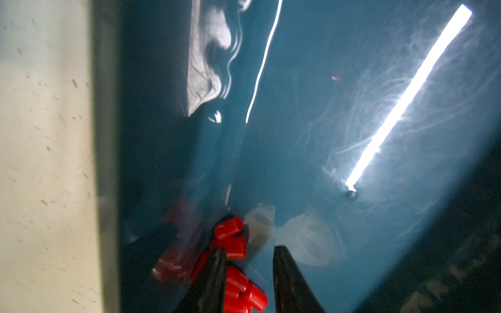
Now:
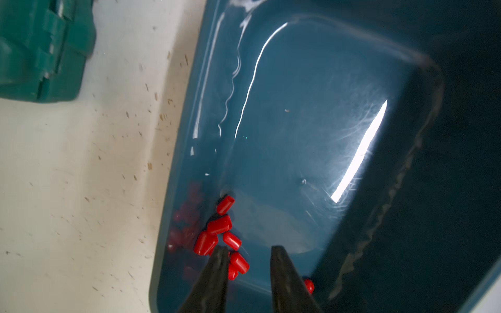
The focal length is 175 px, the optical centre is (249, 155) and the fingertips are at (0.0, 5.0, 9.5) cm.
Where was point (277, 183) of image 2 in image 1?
[311, 196]
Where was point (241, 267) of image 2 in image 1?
[256, 304]
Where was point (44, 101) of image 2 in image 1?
out of view
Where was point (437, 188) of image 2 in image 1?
out of view
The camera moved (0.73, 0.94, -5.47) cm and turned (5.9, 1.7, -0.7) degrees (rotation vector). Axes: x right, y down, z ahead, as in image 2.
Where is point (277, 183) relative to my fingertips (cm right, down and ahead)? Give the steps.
Same point in image 1: (311, 196)
Lens distortion: small
Corrected for the turn = (311, 196) rotated by (-5.9, -1.7, 0.7) degrees = (306, 216)
Parallax in y = 216 - 183 = 33 px
Pixels from centre = 216 - 155 = 61 px
Depth = (focal length × move down - pixels from centre × move ahead) / parallax = (175 × 0.94 - 61 × (-5.47)) / 33 = (164.5 - (-333.67)) / 33 = 498.17 / 33 = 15.1 cm
Right of the camera ≈ 2.4 cm
Down from the camera ≈ 2.2 cm
Offset = (right, down, depth) - fingertips = (2.4, 2.2, 15.1) - (0.0, 5.0, 9.5) = (2.4, -2.8, 5.6) cm
Would the fingertips close on that exact spot? no
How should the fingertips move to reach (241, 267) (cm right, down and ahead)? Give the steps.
Same point in image 1: (256, 304)
Lens distortion: small
Corrected for the turn = (256, 304) rotated by (-5.9, -1.7, 0.7) degrees = (249, 338)
Parallax in y = 338 - 267 = 71 px
Pixels from centre = 338 - 155 = 183 px
Depth = (focal length × move down - pixels from centre × move ahead) / parallax = (175 × 0.94 - 183 × (-5.47)) / 71 = (164.5 - (-1001.01)) / 71 = 1165.51 / 71 = 16.4 cm
Right of the camera ≈ -0.7 cm
Down from the camera ≈ 9.9 cm
Offset = (right, down, depth) - fingertips = (-0.7, 9.9, 16.4) - (0.0, 5.0, 9.5) = (-0.7, 4.9, 6.9) cm
Would the fingertips close on that exact spot? no
